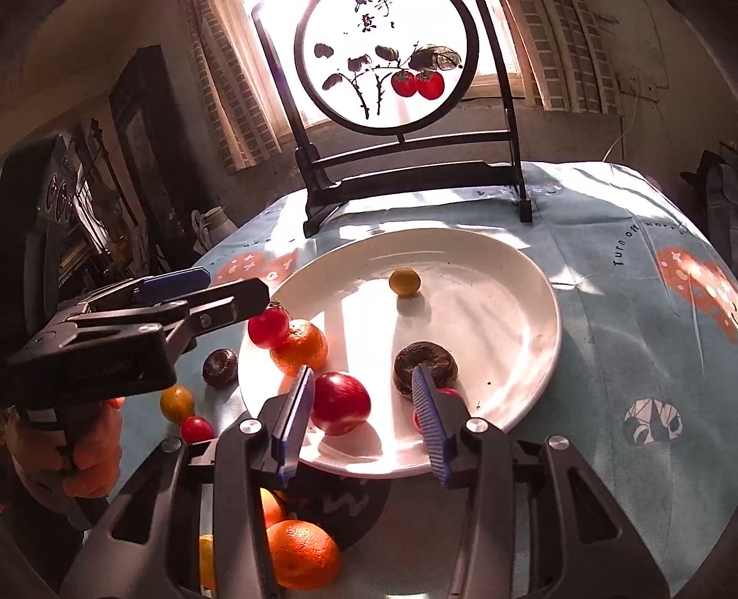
Relative to the camera, the surface at 305,527 sits at a depth of 11 centimetres.
The image puts the surface at 502,110 at a depth of 72 centimetres.
Straight-line distance, the surface at 441,422 to the surface at 305,527: 10 centimetres.
